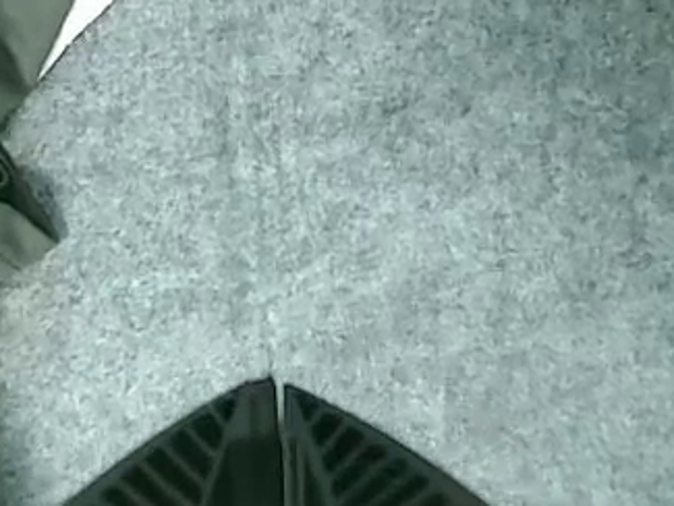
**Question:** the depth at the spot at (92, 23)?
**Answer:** It's roughly 9.2 inches from the lens.

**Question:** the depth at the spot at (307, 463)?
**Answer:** It's roughly 4.6 inches from the lens.

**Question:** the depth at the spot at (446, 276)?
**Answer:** It's roughly 9.2 inches from the lens.

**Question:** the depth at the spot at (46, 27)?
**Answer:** It's roughly 9.0 inches from the lens.

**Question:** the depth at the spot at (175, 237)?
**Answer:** It's roughly 9.5 inches from the lens.

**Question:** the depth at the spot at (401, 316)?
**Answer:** It's roughly 9.3 inches from the lens.

